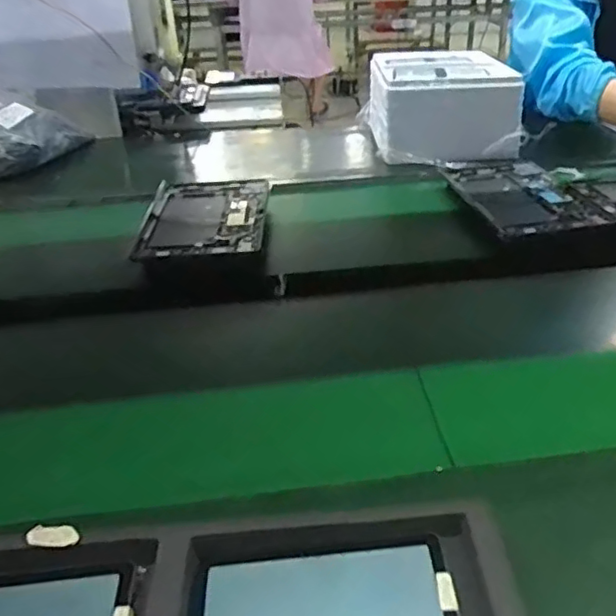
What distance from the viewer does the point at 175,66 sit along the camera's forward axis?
1327 mm

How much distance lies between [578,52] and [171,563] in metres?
1.050

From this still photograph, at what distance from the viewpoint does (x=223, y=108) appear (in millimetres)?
1623

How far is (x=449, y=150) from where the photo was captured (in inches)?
41.03

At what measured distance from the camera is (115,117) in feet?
4.245

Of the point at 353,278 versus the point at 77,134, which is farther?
the point at 77,134

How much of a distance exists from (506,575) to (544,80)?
959 mm

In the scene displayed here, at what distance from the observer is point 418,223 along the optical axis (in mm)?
939

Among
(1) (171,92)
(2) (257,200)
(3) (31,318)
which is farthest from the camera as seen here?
(1) (171,92)

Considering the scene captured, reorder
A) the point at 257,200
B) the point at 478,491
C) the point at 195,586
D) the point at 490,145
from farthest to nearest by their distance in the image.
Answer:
1. the point at 490,145
2. the point at 257,200
3. the point at 478,491
4. the point at 195,586

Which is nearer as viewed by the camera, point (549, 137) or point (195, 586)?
point (195, 586)

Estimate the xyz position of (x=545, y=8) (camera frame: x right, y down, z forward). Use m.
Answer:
(0.444, -0.560, 1.097)

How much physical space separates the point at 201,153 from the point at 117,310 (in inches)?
25.13

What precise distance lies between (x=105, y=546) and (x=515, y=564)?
0.271 metres

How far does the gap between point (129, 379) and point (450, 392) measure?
1.190ft

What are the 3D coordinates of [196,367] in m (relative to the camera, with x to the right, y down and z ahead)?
(-0.132, 0.070, 0.749)

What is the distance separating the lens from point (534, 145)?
3.805 ft

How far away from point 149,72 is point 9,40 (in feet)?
0.859

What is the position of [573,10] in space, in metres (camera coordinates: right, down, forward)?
(0.485, -0.544, 1.070)

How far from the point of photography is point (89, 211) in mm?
1005

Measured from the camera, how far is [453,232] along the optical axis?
0.914 meters

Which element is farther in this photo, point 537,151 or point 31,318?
point 537,151

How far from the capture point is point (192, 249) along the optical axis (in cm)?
80.4
